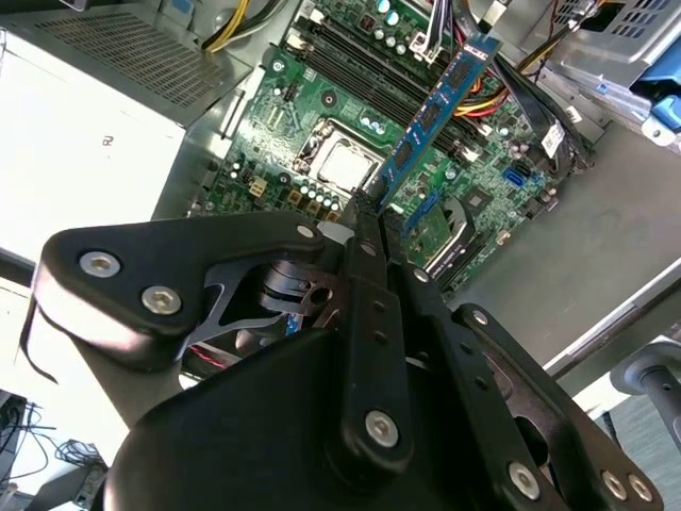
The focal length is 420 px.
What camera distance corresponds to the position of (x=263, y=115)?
323 millimetres

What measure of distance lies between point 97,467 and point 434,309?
7.428ft

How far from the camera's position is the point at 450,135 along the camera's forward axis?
319 millimetres

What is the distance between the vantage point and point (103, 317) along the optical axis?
6.6 centimetres

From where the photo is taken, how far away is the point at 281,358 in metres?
0.076

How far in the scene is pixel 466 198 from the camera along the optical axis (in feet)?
1.157

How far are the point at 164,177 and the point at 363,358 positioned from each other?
0.162 metres

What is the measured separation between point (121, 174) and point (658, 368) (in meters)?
0.556

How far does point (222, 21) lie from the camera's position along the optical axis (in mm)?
299

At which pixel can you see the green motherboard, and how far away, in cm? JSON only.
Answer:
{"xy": [279, 119], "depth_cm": 32.4}

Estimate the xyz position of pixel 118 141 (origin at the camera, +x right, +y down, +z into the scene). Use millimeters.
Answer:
(-100, -51, 190)

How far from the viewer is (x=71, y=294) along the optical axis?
6.7 cm

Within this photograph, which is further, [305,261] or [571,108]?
[571,108]

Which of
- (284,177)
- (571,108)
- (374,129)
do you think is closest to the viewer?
(571,108)

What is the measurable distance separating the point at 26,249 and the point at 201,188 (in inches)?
6.02

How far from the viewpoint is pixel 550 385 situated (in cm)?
10.0

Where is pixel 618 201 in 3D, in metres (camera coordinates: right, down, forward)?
(0.192, -0.035, 0.286)

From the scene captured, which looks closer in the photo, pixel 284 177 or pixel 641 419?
pixel 284 177
